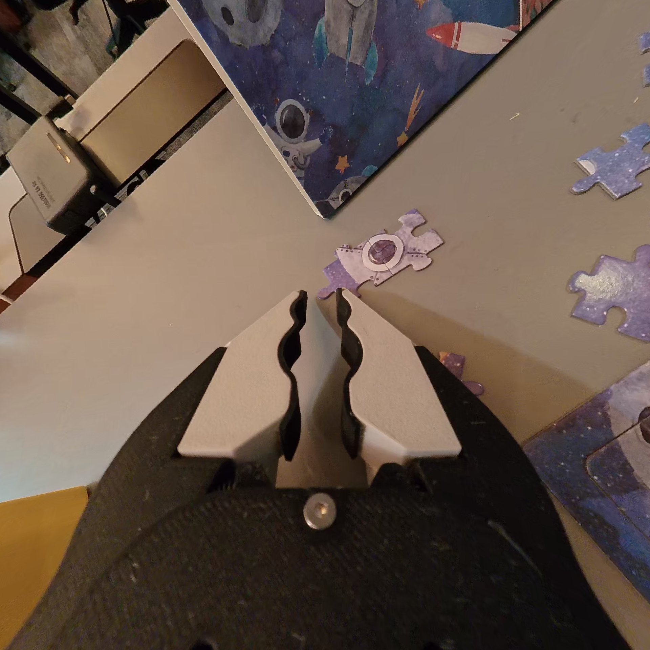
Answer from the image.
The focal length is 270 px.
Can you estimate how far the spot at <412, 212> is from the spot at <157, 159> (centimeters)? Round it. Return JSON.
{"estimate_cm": 23}
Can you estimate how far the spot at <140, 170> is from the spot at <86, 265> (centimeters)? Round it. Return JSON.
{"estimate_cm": 9}
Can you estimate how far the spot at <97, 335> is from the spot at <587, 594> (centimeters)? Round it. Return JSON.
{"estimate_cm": 27}
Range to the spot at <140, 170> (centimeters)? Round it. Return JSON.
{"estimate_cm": 24}
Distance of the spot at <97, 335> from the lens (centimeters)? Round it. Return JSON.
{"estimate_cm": 21}
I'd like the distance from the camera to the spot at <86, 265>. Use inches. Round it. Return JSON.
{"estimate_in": 9}
